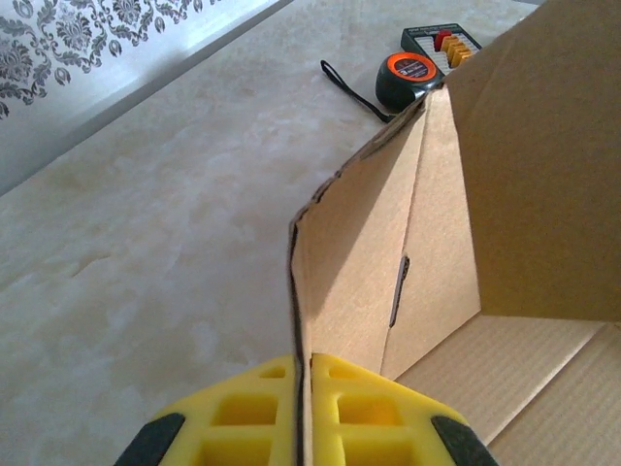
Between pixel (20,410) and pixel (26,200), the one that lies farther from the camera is pixel (26,200).
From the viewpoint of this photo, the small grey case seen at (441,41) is 40.6 cm away.
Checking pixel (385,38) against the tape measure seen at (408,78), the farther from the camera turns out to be pixel (385,38).
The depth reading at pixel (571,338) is 21.2 cm.
